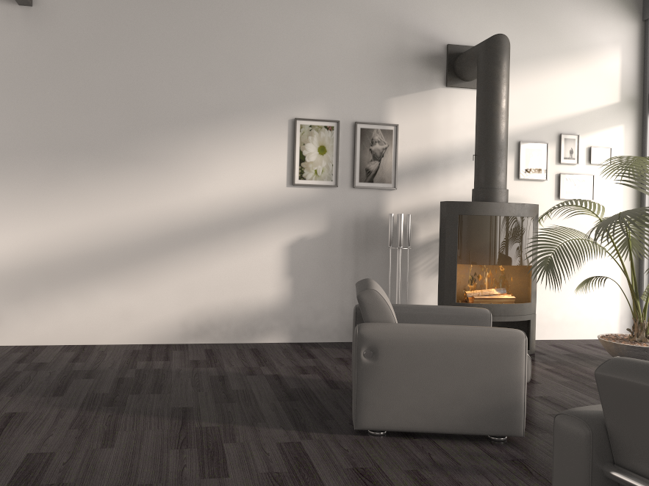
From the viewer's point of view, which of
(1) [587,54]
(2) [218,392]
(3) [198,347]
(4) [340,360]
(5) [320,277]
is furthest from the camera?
(1) [587,54]

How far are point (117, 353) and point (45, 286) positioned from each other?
0.84m

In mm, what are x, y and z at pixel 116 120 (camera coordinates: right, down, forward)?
(-1689, -993, 5223)

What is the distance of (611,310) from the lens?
6.29 metres

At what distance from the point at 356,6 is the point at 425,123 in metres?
1.20

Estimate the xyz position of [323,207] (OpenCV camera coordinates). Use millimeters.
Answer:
(-7, -310, 5632)

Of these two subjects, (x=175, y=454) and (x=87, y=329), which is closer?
(x=175, y=454)

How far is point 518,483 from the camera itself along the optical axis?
2.71 metres

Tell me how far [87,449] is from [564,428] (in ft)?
6.81

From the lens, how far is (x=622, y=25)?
6211 mm

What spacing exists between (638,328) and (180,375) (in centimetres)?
348

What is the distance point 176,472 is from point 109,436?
0.57 m

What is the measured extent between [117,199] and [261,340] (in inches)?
65.8

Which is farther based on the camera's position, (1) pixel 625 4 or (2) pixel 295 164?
(1) pixel 625 4

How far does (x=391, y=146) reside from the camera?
573 centimetres

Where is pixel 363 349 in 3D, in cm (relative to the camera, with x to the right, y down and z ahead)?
(19, 52, 320)

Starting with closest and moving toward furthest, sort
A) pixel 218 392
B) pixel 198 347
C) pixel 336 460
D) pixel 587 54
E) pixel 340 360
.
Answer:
pixel 336 460, pixel 218 392, pixel 340 360, pixel 198 347, pixel 587 54

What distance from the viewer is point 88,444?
298 cm

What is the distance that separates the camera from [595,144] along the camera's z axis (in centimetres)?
619

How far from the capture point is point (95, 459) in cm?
280

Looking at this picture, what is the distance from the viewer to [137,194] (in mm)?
5282

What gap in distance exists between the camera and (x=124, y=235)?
5274 millimetres

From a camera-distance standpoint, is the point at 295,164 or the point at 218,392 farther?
the point at 295,164
